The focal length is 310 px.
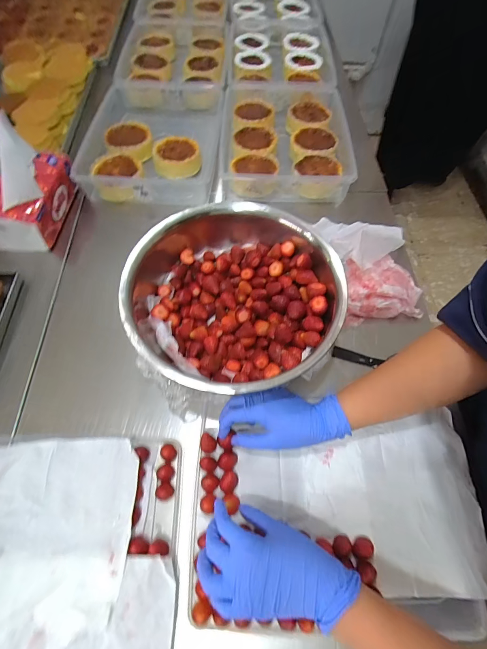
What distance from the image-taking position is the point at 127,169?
70.3cm

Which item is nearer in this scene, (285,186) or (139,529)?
(139,529)

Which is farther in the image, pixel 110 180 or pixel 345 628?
pixel 110 180

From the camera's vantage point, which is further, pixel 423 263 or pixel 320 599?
pixel 423 263

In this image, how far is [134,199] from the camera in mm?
667

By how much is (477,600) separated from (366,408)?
0.848 ft

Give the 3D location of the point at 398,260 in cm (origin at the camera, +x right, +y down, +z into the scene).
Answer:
(30.3, -12.5, 61.3)

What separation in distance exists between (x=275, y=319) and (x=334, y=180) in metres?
0.352

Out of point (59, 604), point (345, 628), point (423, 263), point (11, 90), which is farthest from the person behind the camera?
point (423, 263)

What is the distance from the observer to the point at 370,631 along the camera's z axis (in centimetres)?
28.2

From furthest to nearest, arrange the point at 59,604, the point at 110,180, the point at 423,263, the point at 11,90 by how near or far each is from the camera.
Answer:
the point at 423,263, the point at 11,90, the point at 110,180, the point at 59,604

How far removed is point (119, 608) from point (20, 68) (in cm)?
110.8

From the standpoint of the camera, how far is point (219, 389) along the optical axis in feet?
1.235

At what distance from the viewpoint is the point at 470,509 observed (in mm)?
420

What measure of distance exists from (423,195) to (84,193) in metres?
1.949

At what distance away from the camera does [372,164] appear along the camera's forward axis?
127.5 cm

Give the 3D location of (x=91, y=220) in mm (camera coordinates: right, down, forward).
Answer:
(-344, -236, 712)

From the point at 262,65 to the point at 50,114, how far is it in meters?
0.587

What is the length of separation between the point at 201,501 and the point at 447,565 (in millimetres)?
321

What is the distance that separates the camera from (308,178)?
0.653 m

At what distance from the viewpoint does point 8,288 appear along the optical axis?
0.569m

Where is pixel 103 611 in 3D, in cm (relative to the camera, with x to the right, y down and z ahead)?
(-15.3, 31.5, 34.5)

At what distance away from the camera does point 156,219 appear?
677 mm
